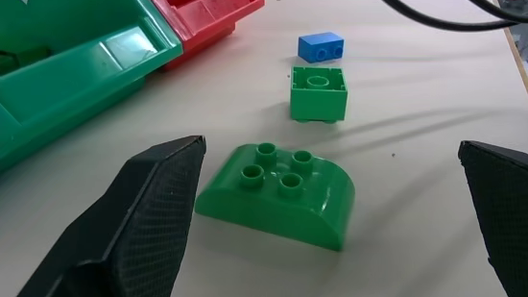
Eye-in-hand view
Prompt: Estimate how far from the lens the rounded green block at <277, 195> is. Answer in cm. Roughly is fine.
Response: 14 centimetres

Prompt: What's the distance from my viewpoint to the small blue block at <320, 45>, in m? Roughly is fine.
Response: 0.29 metres

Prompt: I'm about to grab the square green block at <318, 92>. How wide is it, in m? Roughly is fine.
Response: 0.03 metres

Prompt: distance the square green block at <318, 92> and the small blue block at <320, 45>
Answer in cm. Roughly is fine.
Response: 9 centimetres

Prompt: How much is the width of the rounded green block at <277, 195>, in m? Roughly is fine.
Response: 0.04 metres

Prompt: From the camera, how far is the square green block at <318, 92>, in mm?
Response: 209 millimetres

